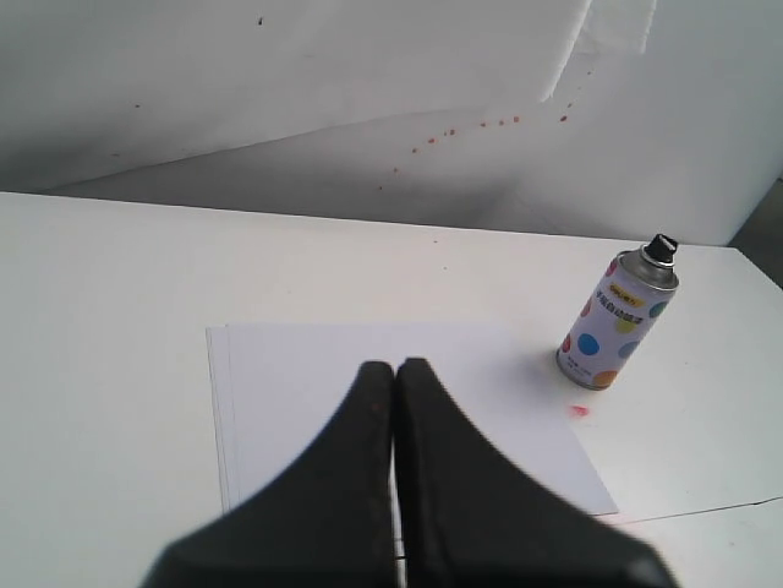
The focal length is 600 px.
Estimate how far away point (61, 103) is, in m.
0.640
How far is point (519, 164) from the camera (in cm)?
84.3
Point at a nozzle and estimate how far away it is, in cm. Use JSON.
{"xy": [661, 249], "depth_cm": 54.5}
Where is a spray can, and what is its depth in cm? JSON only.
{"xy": [614, 322], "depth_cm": 56.2}
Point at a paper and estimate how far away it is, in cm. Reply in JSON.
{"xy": [283, 393], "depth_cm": 50.3}
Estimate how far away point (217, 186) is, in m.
0.760
